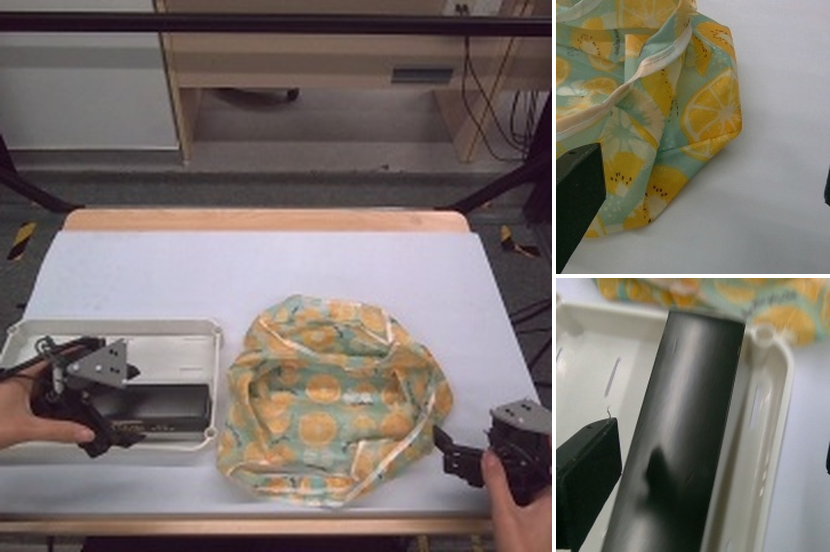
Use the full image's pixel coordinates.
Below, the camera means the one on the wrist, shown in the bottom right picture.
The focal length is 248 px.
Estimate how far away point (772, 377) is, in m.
0.187
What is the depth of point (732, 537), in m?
0.169
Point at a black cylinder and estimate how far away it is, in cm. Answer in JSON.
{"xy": [684, 426], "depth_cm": 13.4}
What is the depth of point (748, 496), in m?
0.175
